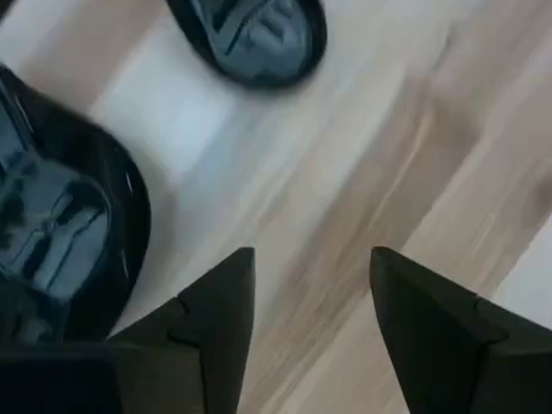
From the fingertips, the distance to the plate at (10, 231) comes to 11 cm.
